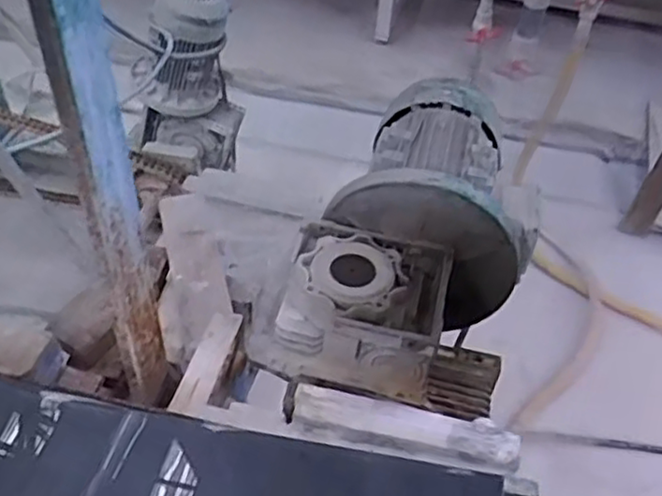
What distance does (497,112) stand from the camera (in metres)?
2.23

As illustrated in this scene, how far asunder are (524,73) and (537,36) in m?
0.12

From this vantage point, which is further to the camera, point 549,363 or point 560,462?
point 549,363

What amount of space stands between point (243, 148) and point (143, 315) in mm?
1612

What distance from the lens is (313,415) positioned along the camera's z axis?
0.62m

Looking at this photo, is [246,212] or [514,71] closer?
[246,212]

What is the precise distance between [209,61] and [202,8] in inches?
6.74

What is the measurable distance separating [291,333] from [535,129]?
6.829 ft

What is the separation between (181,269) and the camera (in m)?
0.85

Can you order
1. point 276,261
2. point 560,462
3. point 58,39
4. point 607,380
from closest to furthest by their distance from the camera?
point 58,39, point 276,261, point 560,462, point 607,380

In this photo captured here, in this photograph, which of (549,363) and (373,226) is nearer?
(373,226)

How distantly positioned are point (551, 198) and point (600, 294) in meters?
0.50

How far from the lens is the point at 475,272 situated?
2.164 feet

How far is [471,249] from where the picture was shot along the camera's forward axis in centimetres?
63.4

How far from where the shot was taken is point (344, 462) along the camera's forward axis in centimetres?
52.7

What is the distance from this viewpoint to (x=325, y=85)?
270.2cm

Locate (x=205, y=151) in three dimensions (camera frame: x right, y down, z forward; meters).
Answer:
(-0.286, -0.221, 1.584)

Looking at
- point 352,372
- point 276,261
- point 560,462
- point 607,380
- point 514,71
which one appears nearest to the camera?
point 352,372

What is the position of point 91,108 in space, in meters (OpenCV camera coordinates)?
(-0.151, -0.088, 0.437)

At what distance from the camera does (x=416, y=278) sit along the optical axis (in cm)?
61.9

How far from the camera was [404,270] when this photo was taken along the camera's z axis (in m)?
0.62

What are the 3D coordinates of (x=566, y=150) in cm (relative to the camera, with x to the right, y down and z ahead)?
(81.5, -33.8, 242.7)

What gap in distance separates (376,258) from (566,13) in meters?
2.06
